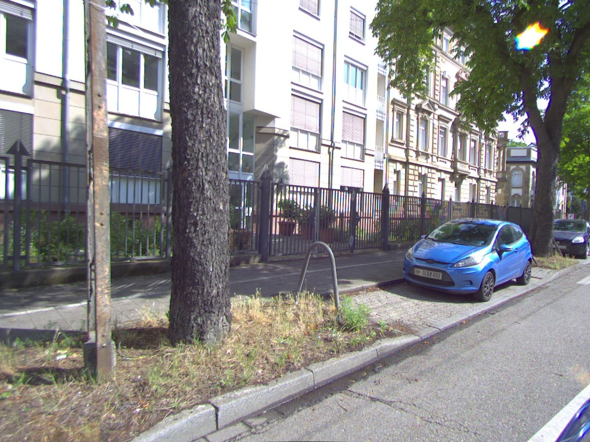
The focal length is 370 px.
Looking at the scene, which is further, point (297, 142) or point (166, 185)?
point (297, 142)

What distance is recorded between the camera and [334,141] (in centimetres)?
1914

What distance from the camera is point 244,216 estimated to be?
8949mm

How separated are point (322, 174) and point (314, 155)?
3.43ft

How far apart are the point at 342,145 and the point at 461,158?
15.5 metres

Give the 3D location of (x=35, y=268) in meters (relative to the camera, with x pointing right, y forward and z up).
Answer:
(-4.87, 7.08, -0.86)

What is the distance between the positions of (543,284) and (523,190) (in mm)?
41796

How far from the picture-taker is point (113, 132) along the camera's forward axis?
283 centimetres

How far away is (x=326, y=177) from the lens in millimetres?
19233

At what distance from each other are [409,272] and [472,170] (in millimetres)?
28074

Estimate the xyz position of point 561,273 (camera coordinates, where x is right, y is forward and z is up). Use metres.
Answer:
(7.21, 9.69, -1.37)

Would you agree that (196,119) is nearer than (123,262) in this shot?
Yes

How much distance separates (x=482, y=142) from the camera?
107ft

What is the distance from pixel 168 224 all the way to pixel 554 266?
1252 centimetres

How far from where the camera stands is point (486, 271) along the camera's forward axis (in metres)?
6.52

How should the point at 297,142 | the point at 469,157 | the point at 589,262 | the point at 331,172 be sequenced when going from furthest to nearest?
the point at 469,157
the point at 331,172
the point at 297,142
the point at 589,262

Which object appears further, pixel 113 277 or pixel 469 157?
pixel 469 157

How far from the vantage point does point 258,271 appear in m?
7.88

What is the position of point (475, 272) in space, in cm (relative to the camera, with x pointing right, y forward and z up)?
(323, 647, -89)

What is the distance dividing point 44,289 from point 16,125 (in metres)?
7.26

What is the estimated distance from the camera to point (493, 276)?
6.75 meters

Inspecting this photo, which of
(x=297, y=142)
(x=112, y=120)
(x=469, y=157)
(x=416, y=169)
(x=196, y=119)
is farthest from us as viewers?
(x=469, y=157)

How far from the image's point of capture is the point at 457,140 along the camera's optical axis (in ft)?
95.5
